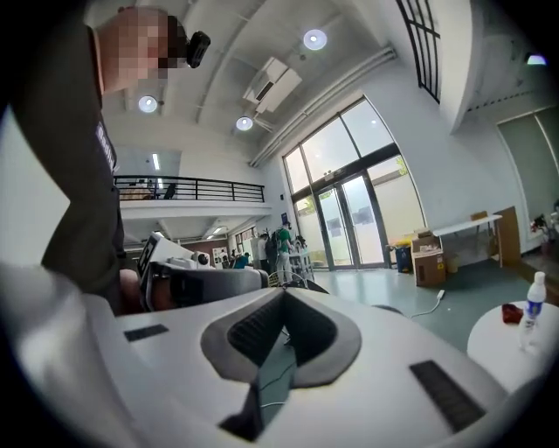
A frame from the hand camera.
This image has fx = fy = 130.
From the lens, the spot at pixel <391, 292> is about 150.2 cm away.
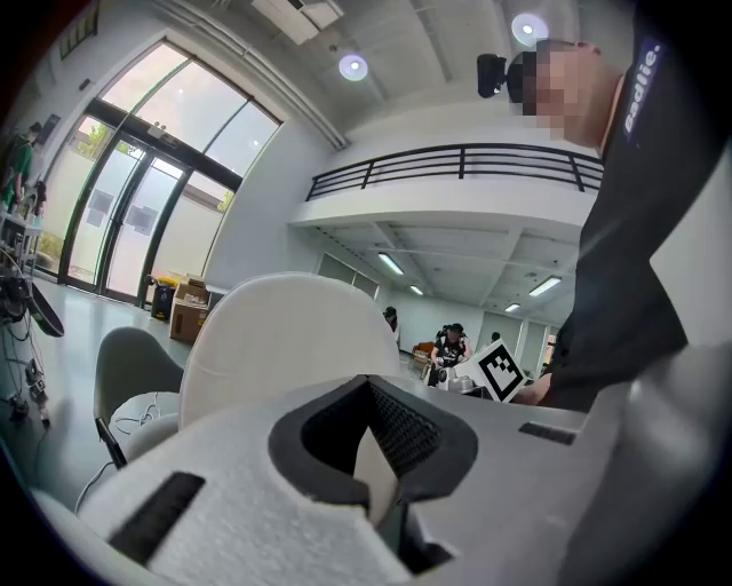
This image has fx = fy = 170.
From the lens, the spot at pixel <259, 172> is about 248.5 cm away.
